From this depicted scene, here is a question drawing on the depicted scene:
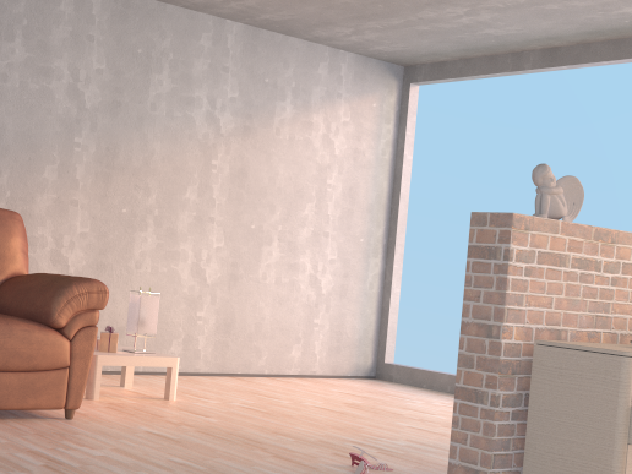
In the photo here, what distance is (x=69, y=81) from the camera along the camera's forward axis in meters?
6.76

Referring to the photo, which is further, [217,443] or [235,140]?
[235,140]

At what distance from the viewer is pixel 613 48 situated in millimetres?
7133

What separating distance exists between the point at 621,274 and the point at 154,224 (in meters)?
3.66

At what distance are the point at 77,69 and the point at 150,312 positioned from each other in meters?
1.74

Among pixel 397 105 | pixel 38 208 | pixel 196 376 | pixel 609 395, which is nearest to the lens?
pixel 609 395

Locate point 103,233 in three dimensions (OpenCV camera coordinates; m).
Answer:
(-1.37, -0.02, 6.95)

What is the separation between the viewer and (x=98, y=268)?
694 centimetres

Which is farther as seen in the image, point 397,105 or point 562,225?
point 397,105

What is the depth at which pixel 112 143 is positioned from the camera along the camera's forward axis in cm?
697

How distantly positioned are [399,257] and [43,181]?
9.96 feet

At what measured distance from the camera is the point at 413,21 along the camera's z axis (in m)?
7.11

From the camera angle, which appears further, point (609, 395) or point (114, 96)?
point (114, 96)

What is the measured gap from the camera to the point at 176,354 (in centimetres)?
734

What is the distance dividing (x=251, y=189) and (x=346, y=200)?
895 mm

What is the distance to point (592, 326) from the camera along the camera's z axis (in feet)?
13.9

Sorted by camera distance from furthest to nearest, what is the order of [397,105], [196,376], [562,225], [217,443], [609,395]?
[397,105], [196,376], [217,443], [562,225], [609,395]

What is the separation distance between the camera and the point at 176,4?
7201mm

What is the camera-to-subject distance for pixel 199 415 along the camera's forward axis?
5.49 m

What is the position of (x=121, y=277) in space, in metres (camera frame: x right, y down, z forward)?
(-1.27, 0.26, 7.05)

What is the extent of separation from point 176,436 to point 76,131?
2.71 metres

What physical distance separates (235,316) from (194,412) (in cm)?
207

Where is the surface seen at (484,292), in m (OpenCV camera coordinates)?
(0.61, 0.20, 3.98)
